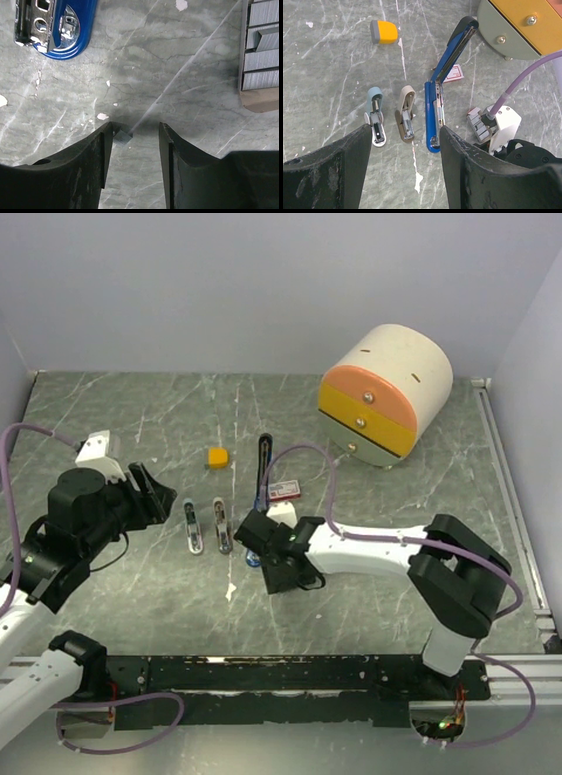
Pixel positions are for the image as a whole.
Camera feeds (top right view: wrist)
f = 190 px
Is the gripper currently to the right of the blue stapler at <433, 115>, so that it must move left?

No.

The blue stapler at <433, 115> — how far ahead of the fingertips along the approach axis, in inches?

6.1 inches.

